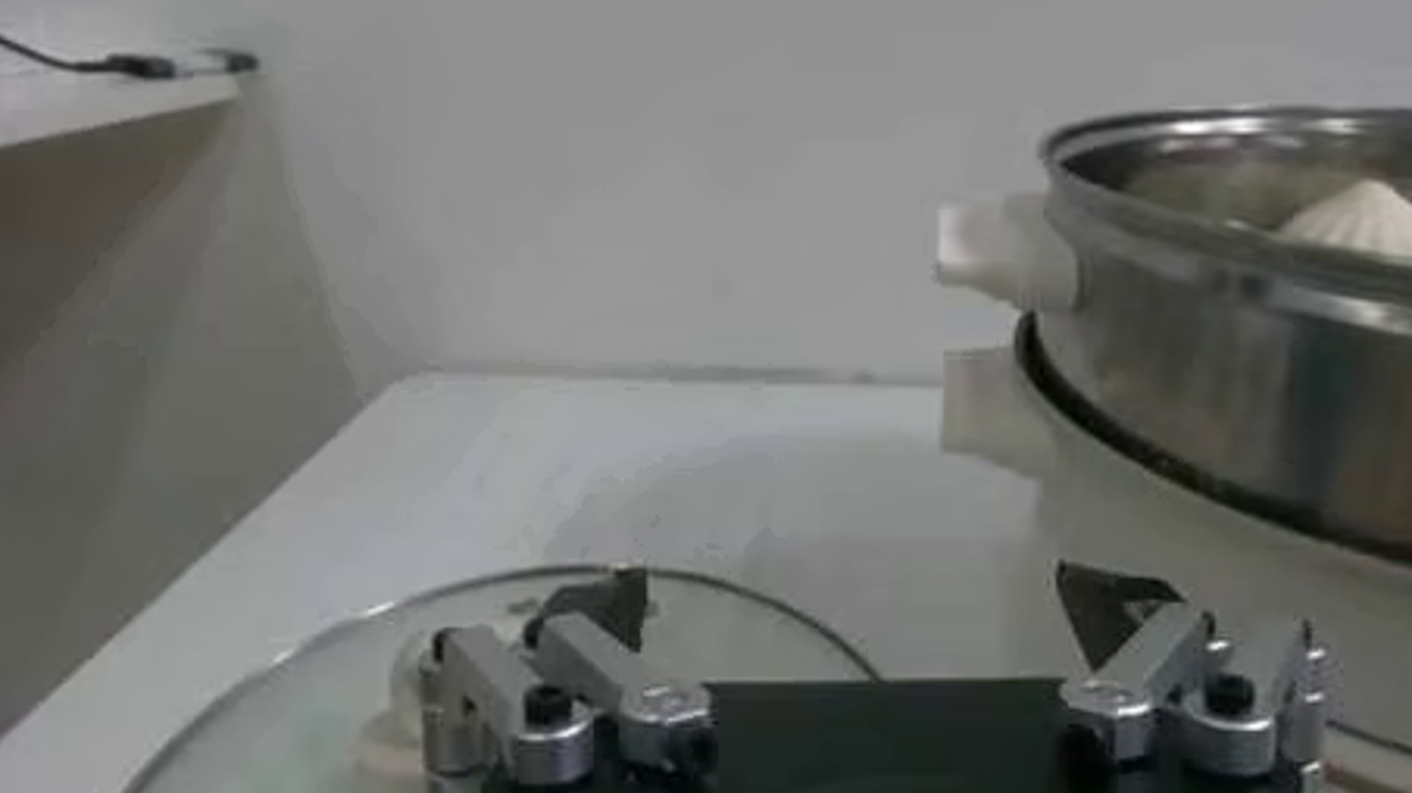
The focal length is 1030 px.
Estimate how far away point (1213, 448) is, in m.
0.271
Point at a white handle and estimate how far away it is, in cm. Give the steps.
Pixel: (1004, 251)
Endpoints: (938, 252), (1073, 252)
Size in pixels = 1073 - 938 = 135 px
Physical size ~ 4.2 cm
Depth = focal length * physical size / size in pixels = 1030 * 4.2 / 135 = 32.0 cm
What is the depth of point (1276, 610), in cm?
27.2
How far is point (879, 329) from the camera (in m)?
0.714
